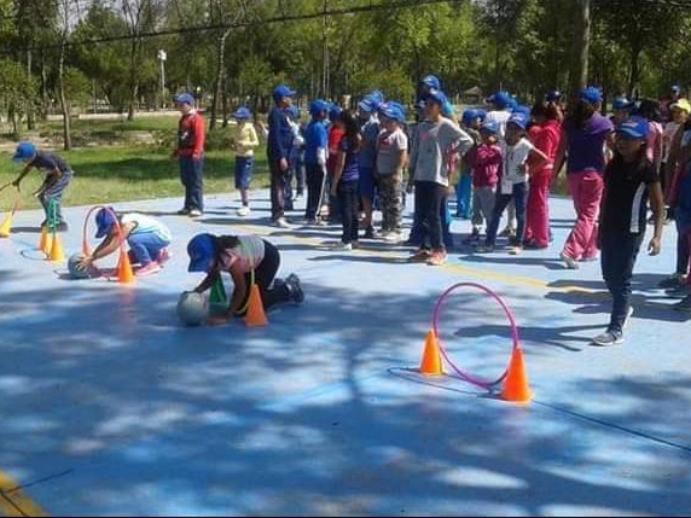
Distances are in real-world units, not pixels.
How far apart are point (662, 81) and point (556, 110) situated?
170ft

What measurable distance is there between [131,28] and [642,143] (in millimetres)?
51629

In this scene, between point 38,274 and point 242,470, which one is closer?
point 242,470

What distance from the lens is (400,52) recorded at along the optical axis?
45.9 meters

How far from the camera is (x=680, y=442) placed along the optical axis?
433cm

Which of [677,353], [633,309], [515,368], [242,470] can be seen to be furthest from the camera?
[633,309]

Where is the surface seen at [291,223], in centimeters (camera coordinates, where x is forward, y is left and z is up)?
(1171, 78, 51)

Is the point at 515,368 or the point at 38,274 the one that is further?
the point at 38,274

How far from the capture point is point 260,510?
11.4 feet

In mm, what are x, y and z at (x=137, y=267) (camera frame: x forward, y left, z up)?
(8433, 2199, -89)

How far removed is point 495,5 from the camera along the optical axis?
153 feet

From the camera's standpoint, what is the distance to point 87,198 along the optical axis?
47.9 feet

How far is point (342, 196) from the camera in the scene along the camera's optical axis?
972cm

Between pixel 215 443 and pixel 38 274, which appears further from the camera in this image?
pixel 38 274

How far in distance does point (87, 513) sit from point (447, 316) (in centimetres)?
397

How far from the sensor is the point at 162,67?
64145 mm

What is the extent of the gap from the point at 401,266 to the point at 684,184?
302 centimetres

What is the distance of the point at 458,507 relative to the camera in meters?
3.55

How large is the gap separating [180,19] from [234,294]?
152 ft

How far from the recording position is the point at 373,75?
4833 cm

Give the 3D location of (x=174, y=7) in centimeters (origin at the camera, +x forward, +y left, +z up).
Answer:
(5063, 1081, 1590)

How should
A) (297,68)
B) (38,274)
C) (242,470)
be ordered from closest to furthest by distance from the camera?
1. (242,470)
2. (38,274)
3. (297,68)

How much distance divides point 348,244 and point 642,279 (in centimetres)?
335
